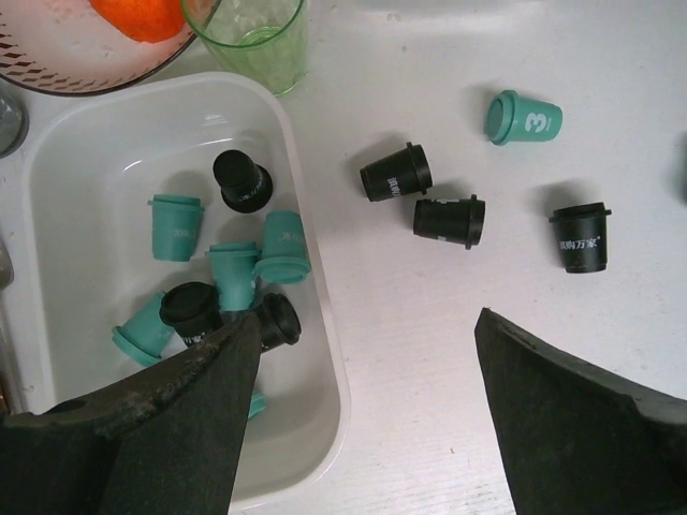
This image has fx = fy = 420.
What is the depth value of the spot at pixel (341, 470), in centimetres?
28.1 cm

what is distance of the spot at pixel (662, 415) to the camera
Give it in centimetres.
6.2 cm

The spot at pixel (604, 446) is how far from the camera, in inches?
2.8 in

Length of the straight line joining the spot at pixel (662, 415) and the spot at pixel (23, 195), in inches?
11.9 in

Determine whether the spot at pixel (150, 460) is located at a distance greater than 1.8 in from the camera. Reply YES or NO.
YES

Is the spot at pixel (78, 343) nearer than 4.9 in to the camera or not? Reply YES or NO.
NO

